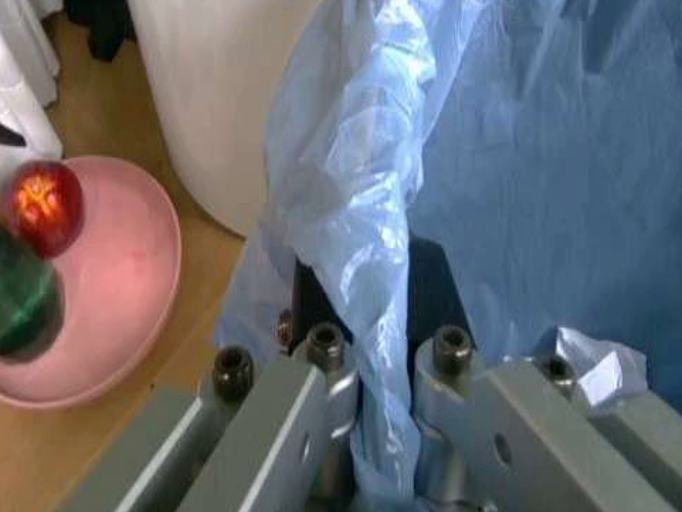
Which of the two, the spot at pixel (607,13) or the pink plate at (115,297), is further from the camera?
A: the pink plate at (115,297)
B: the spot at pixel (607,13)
A
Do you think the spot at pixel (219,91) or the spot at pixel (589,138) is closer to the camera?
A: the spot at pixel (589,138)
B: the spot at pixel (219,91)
A
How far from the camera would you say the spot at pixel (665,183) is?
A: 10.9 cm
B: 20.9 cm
B
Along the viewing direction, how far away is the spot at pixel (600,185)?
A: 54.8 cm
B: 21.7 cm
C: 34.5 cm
B
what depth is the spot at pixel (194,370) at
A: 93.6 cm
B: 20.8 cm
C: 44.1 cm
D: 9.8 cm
C
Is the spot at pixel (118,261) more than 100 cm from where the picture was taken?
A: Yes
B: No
B
